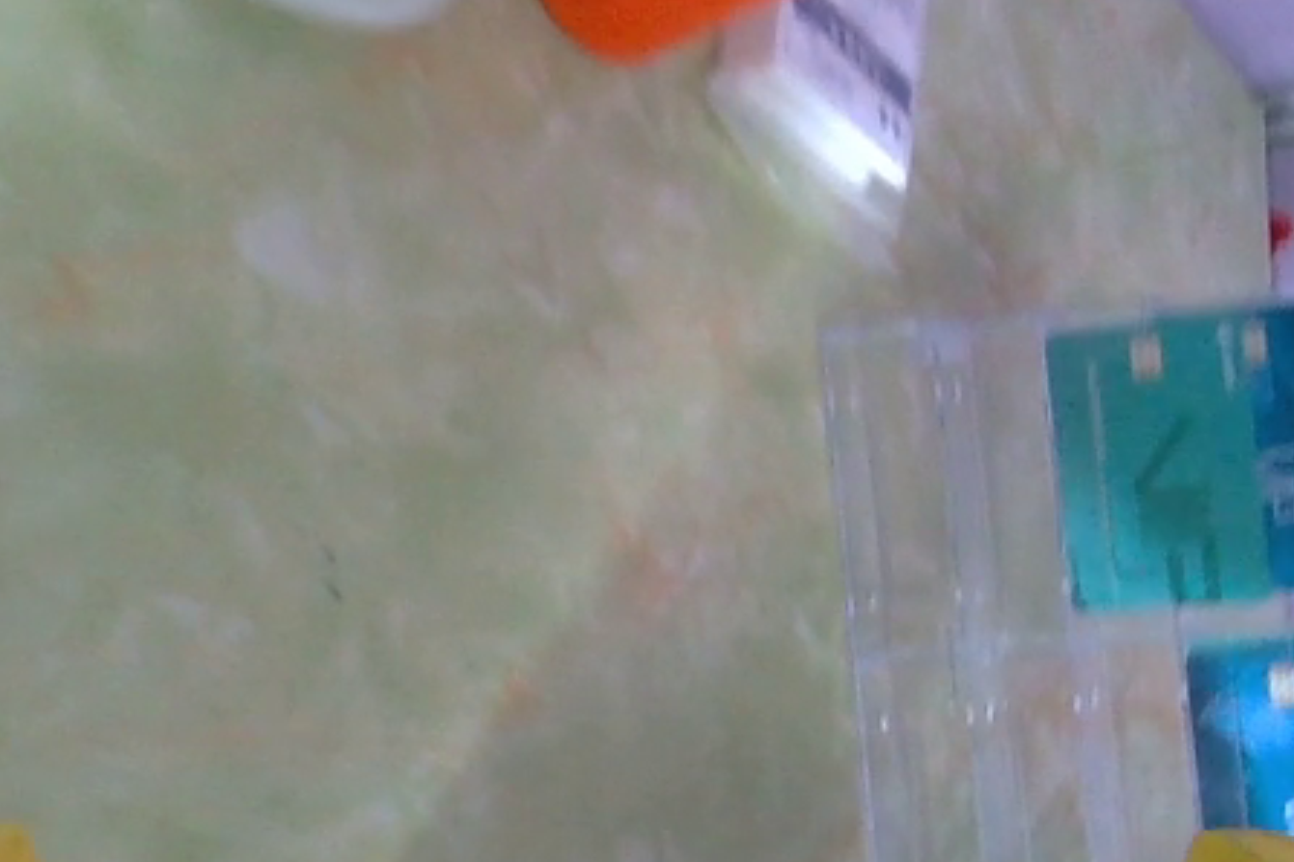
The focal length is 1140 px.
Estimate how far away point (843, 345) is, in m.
0.351
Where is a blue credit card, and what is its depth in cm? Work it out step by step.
Position in the image: (1205, 423)
Edges: (1194, 314), (1223, 599)
Apparent span = √((1223 − 1194)² + (599 − 314)²) = 286 px
Real span ≈ 8.5 cm
Depth = focal length × real span ÷ apparent span = 1140 × 8.5 ÷ 286 = 33.9 cm
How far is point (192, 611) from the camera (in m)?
0.203
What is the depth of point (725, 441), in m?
0.310
